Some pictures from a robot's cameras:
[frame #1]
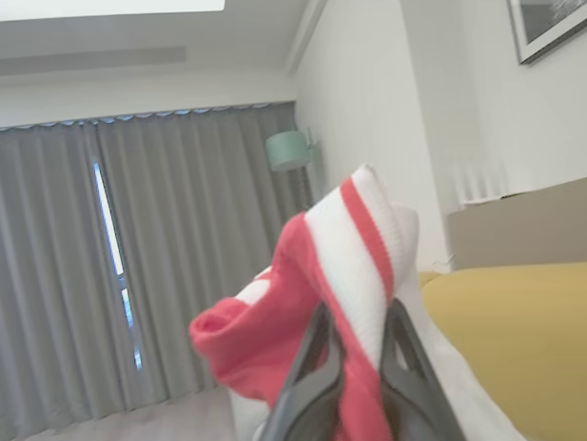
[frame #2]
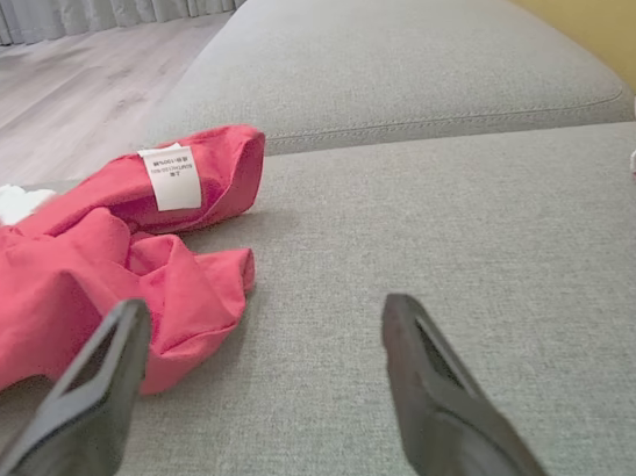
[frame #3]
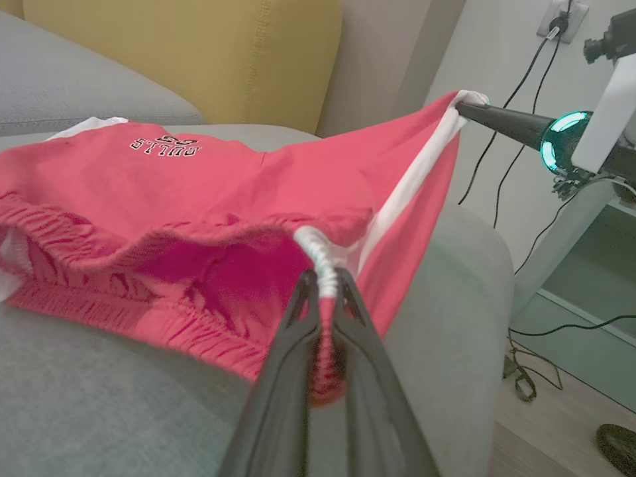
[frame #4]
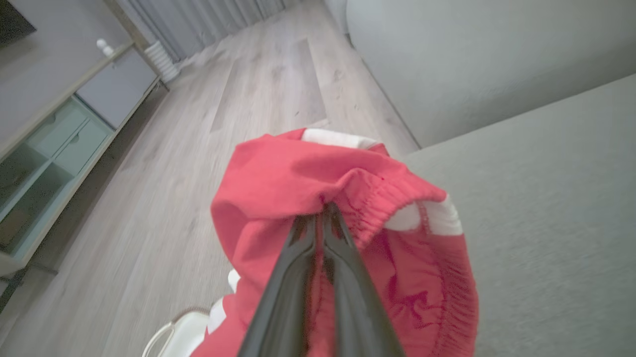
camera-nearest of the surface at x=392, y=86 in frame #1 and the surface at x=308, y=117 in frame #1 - The surface at x=392, y=86 in frame #1.
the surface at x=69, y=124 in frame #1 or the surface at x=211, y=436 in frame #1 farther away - The surface at x=69, y=124 in frame #1.
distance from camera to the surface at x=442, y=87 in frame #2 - 0.6 metres.
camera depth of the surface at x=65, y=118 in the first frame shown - 3.4 metres.
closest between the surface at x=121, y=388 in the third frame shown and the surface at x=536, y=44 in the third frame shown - The surface at x=121, y=388 in the third frame shown.
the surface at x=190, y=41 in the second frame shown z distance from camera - 2.8 metres.
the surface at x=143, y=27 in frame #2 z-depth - 3.4 metres.
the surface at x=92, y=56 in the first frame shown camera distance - 3.3 metres.
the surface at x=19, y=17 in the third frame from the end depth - 3.5 metres.
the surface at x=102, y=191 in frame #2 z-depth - 0.3 metres.
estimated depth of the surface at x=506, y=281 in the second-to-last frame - 0.4 metres.
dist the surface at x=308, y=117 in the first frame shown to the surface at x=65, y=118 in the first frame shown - 1.6 metres.
